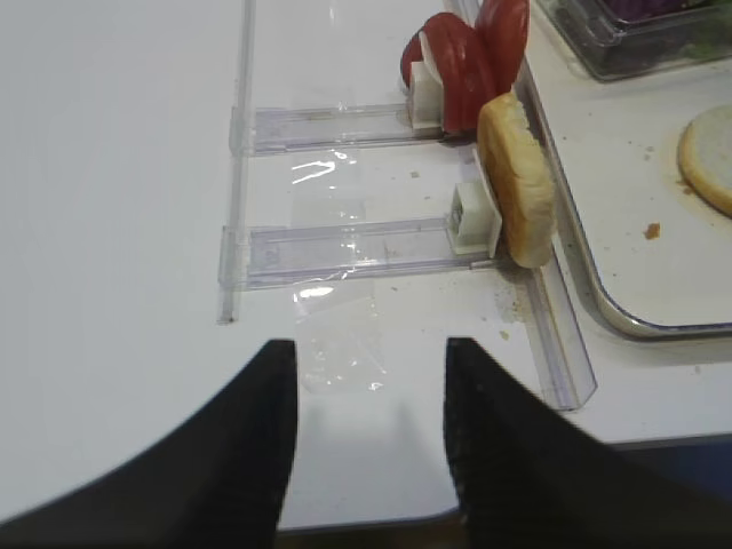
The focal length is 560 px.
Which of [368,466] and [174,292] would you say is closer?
[368,466]

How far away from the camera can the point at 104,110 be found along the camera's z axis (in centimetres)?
43.5

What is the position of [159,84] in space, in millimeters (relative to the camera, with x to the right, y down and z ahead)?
(-165, -131, 448)

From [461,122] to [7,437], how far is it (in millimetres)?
325

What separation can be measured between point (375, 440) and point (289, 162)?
20.6 cm

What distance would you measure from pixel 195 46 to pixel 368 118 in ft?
0.554

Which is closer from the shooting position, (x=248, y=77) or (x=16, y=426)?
(x=16, y=426)

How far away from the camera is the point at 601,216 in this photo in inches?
13.96

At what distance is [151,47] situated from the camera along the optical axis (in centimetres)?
47.3

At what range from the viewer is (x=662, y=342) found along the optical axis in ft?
1.033

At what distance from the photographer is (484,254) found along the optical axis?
346 mm

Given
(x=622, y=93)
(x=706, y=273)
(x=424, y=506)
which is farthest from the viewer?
(x=622, y=93)

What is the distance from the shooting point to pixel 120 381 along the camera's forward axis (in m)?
0.315

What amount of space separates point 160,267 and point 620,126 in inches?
12.78

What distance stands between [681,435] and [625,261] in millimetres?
100

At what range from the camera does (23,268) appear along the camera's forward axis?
359 millimetres

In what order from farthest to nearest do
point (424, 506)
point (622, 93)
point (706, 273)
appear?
point (622, 93)
point (706, 273)
point (424, 506)

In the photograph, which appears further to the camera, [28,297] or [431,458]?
[28,297]

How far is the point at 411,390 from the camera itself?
0.308 m

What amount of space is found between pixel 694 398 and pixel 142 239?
337 millimetres

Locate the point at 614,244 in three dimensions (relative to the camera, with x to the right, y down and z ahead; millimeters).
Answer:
(151, -3, 343)

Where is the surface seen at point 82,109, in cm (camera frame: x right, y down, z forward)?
(-22.0, -10.8, 43.6)

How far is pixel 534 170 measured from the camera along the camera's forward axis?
28.5cm
